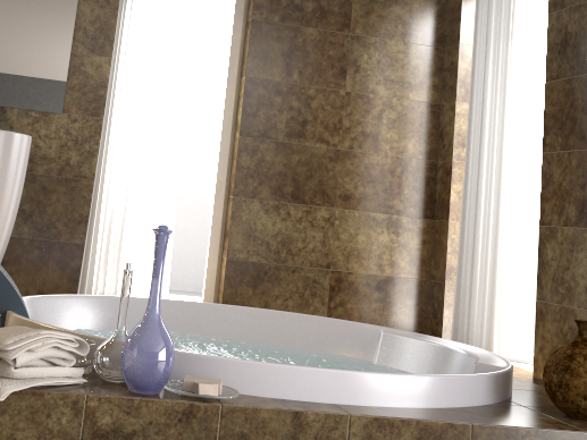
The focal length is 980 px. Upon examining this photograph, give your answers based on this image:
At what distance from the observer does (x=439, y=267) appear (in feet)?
20.0

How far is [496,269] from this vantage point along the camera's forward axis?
17.5 feet

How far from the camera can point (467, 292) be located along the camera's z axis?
18.5ft

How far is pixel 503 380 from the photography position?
321cm

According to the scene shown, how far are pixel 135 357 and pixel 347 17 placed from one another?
154 inches

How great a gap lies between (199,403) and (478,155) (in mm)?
3415

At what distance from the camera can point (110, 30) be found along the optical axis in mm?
5597

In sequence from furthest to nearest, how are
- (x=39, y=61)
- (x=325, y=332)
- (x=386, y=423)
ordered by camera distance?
1. (x=39, y=61)
2. (x=325, y=332)
3. (x=386, y=423)

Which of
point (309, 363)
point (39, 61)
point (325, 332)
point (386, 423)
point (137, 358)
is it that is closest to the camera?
point (137, 358)

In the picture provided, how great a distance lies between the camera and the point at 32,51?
5460 mm

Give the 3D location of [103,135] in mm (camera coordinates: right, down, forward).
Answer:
(-1078, -472, 5557)

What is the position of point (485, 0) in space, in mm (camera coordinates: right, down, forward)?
(1109, -1255, 5623)

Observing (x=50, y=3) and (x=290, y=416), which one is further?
(x=50, y=3)

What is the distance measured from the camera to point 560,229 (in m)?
4.87

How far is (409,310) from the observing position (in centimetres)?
616

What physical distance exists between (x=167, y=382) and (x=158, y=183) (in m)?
3.14

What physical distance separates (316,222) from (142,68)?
138 cm

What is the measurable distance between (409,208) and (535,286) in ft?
2.73

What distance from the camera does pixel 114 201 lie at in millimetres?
5580

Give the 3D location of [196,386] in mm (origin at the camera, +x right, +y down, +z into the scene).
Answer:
(-241, 400, 2535)

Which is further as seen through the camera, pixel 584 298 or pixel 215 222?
pixel 215 222

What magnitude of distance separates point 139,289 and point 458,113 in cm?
216

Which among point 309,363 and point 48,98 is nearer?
point 309,363
